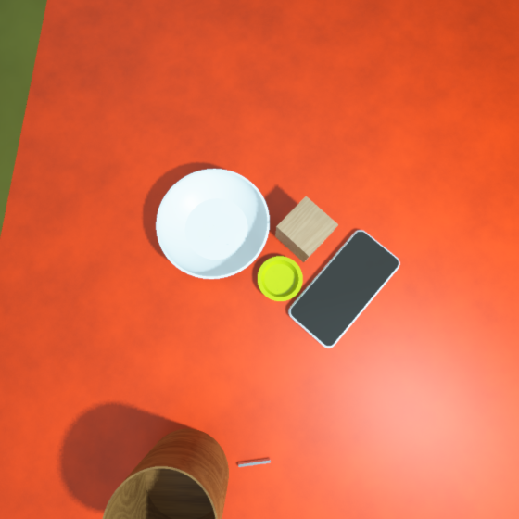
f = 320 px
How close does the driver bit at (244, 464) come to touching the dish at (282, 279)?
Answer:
17.7 centimeters.
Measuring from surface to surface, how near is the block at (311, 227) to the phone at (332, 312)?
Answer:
2.1 centimeters.
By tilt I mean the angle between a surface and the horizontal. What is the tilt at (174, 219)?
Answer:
40 deg.
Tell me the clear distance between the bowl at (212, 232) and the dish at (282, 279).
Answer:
1.6 centimeters.
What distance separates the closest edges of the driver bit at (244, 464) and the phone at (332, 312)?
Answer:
13.9 centimeters.
